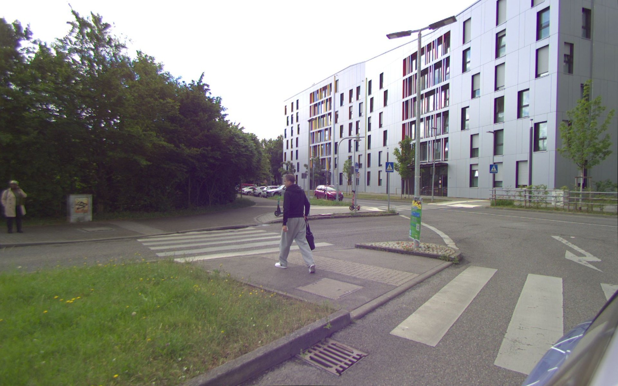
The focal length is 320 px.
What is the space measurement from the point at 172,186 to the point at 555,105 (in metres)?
27.6

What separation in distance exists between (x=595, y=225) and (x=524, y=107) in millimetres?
18033

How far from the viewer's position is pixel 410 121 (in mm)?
40916

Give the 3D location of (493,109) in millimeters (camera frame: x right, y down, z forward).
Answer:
(17064, -6967, 28949)

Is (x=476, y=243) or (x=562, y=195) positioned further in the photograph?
(x=562, y=195)

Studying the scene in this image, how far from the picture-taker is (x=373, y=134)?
49.6 m

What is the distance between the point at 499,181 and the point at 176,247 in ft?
96.2

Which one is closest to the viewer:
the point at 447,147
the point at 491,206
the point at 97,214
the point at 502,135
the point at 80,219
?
the point at 80,219

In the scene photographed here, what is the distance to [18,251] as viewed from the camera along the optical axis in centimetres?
772

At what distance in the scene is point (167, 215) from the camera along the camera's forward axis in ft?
54.9

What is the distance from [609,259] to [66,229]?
1565 centimetres

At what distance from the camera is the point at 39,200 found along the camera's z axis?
13664 millimetres

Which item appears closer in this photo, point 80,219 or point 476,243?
point 476,243

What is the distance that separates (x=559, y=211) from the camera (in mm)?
17472

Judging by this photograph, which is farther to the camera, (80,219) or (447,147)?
(447,147)

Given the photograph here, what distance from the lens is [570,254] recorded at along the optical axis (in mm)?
7345

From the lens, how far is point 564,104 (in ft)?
77.7

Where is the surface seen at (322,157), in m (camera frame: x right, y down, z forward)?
(3.56, -6.18, 65.25)

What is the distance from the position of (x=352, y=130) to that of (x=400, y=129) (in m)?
13.4

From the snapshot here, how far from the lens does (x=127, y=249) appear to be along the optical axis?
8.01 metres

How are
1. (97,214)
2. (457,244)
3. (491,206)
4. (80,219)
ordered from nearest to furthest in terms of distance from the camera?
1. (457,244)
2. (80,219)
3. (97,214)
4. (491,206)

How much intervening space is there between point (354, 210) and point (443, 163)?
20361mm

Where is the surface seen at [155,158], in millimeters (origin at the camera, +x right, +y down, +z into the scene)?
(-8002, -1592, 17164)
